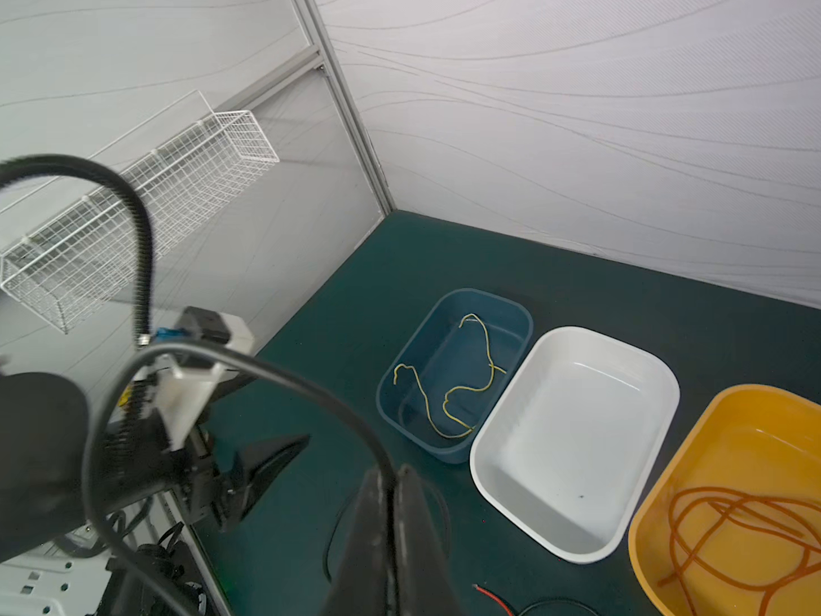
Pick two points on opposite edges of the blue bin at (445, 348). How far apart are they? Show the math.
Real size: about 24.5 cm
Edge pixels: (413, 440), (492, 294)
Apparent size = sqrt((492 - 413)^2 + (440 - 294)^2) = 166 px
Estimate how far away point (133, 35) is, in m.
0.58
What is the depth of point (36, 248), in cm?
54.6
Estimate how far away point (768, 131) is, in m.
0.42
